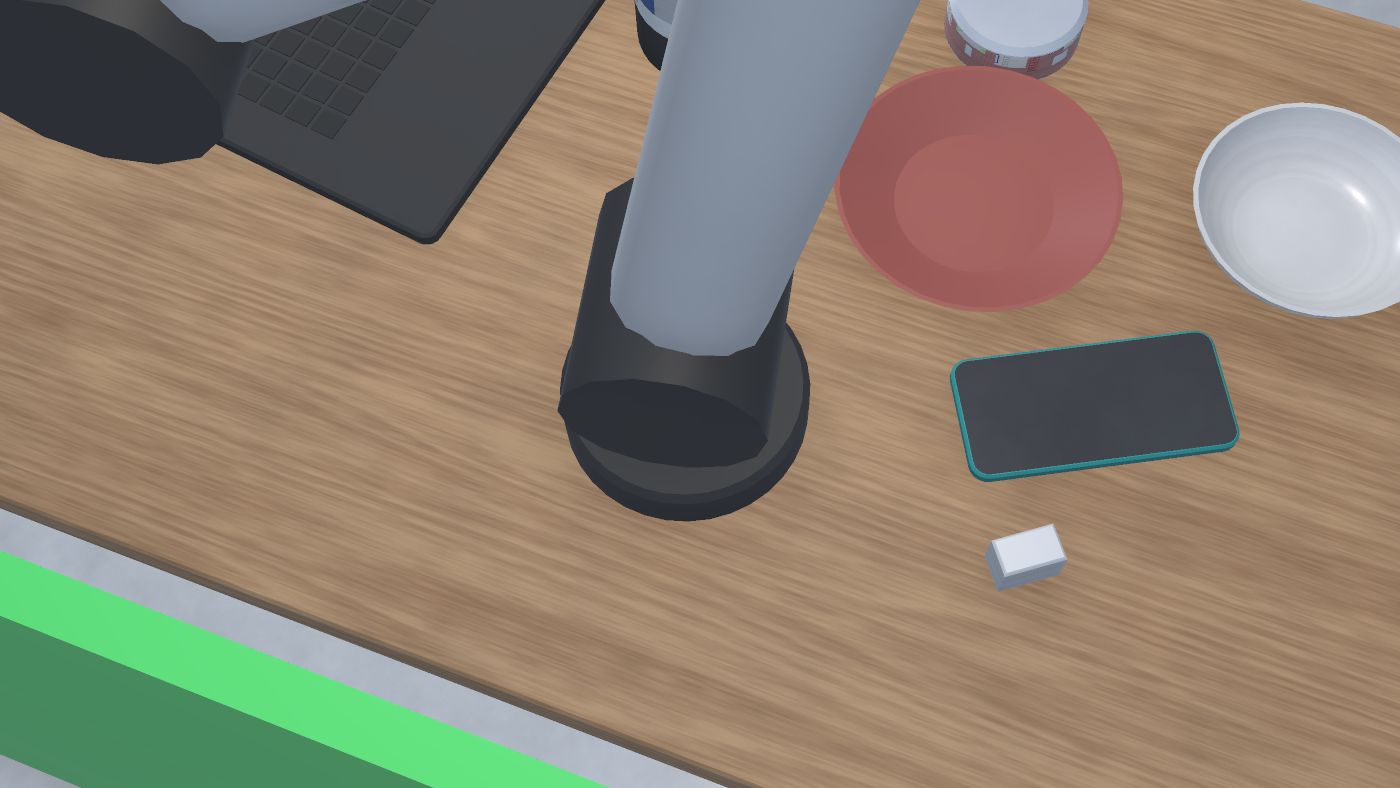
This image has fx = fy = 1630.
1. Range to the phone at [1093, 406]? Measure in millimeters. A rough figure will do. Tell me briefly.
Somewhere near 914 millimeters.
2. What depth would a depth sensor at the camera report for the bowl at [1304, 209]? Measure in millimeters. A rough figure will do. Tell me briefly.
968 millimeters.
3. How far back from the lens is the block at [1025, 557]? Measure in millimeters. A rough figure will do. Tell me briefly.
Around 857 millimeters.
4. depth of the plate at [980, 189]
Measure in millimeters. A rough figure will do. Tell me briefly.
The depth is 979 millimeters.
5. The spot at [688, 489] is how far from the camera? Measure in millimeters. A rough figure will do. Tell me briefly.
870 millimeters.
